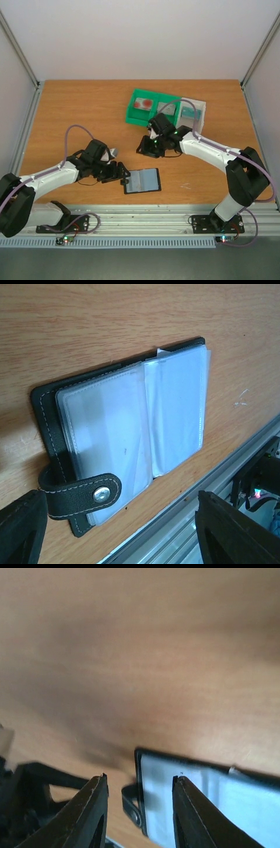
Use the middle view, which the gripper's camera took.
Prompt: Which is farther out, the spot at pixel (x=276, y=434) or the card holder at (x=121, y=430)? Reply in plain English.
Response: The spot at pixel (x=276, y=434) is deeper.

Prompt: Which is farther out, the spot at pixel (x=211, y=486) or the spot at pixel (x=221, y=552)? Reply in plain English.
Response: The spot at pixel (x=211, y=486) is deeper.

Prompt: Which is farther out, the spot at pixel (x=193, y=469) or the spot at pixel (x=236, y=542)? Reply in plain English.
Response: The spot at pixel (x=193, y=469) is deeper.

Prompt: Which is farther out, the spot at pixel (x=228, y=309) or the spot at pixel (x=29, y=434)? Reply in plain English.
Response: The spot at pixel (x=228, y=309) is deeper.

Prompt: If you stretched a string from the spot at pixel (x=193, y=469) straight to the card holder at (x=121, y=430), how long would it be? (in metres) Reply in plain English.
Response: About 0.14 metres apart.

